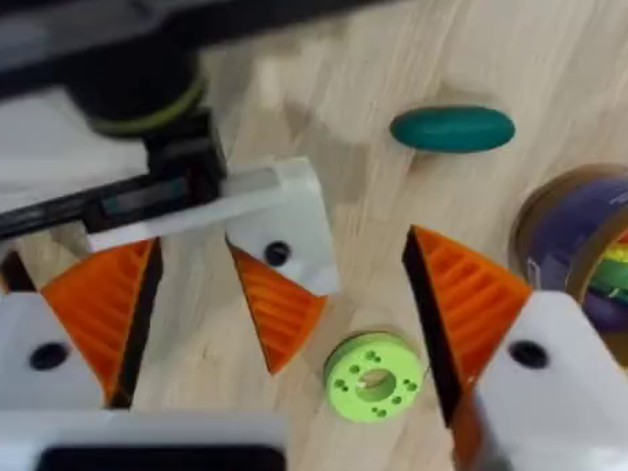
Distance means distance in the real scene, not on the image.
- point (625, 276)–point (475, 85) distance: 17.3 cm
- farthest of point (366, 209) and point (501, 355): Point (366, 209)
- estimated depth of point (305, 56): 34.9 cm
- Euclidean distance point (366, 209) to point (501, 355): 25.4 cm
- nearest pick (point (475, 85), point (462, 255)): Point (462, 255)
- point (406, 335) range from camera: 46.7 cm
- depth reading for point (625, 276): 36.8 cm
